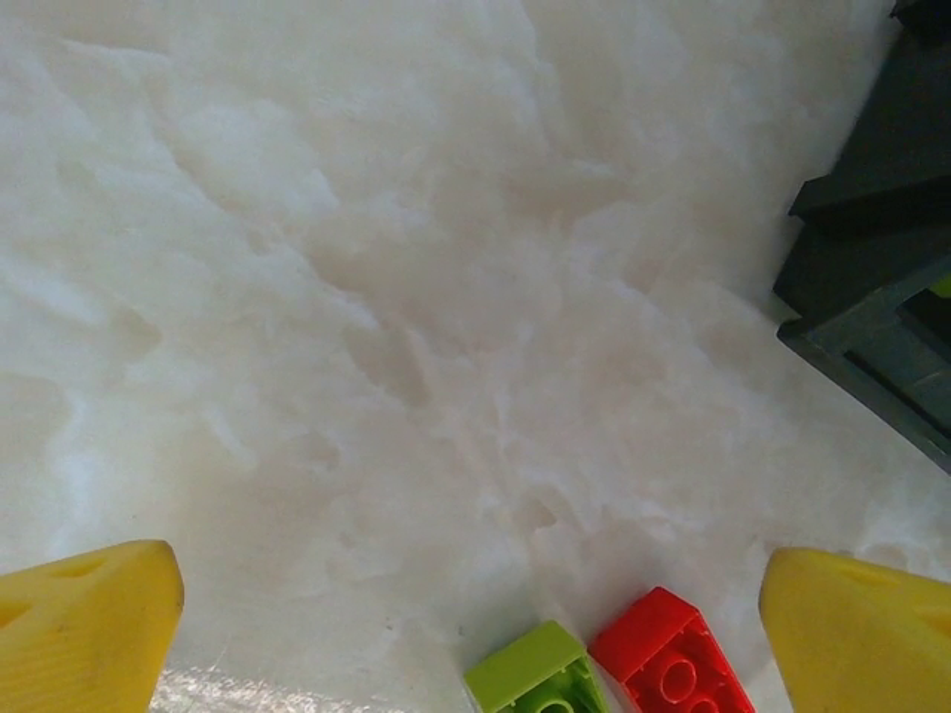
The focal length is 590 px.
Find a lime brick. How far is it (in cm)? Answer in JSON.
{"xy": [535, 676], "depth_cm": 15.5}
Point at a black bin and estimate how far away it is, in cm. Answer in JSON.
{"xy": [877, 297], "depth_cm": 15.7}
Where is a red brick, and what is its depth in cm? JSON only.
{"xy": [669, 669], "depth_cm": 17.3}
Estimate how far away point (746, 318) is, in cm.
20.2
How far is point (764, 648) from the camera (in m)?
0.209
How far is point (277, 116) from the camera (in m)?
0.151
